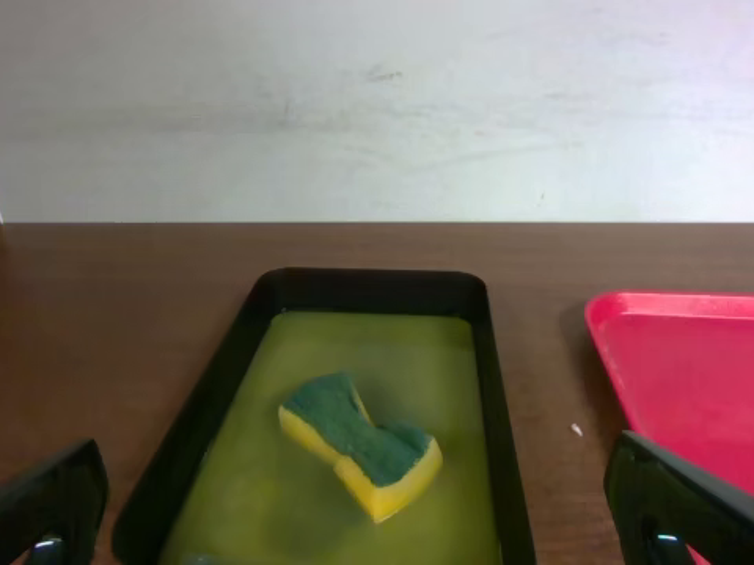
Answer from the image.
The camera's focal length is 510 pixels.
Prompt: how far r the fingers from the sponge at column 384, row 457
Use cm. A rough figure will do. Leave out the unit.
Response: 19

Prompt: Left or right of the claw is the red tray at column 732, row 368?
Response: right

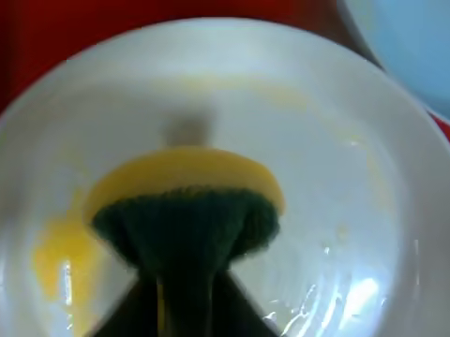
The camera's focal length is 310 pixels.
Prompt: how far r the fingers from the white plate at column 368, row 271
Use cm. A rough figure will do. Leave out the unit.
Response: 8

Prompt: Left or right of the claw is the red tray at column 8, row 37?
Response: left

